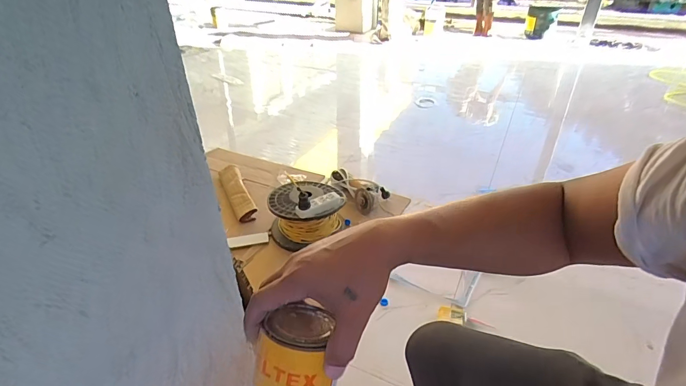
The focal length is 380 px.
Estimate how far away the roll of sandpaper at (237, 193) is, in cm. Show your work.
Edges: (225, 167), (250, 221)
Physical span ≈ 22.5 cm
Apparent span = √((250 - 225)² + (221 - 167)²) = 60 px
Distance = focal length · physical span / apparent span = 380 · 22.5 / 60 = 142.5 cm
